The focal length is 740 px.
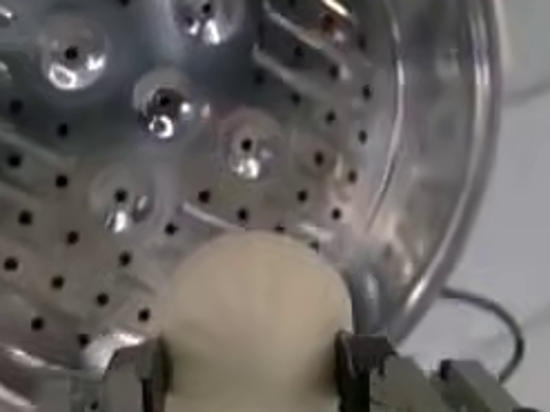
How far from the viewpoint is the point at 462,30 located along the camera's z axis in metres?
0.373

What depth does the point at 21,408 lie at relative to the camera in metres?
0.287

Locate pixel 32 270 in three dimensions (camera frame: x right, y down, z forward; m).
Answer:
(-0.119, 0.031, 0.350)

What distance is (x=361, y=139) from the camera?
1.384 feet

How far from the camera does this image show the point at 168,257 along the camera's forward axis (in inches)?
14.95

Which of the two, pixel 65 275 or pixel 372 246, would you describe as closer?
pixel 65 275

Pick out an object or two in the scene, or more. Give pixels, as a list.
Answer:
- baozi [252,321]

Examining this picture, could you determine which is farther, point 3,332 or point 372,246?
point 372,246

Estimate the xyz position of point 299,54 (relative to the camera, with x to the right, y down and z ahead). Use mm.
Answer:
(12, -82, 396)

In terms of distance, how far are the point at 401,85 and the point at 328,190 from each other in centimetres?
7.2

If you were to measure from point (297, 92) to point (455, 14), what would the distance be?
0.293ft

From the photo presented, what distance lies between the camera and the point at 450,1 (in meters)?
0.373

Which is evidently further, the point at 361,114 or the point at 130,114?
the point at 361,114

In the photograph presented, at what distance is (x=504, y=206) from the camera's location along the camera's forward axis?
0.673 m

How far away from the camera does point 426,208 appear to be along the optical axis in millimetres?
393

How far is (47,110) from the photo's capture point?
34.1 centimetres

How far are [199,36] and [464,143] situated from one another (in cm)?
14.4

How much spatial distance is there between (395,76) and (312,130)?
0.059m
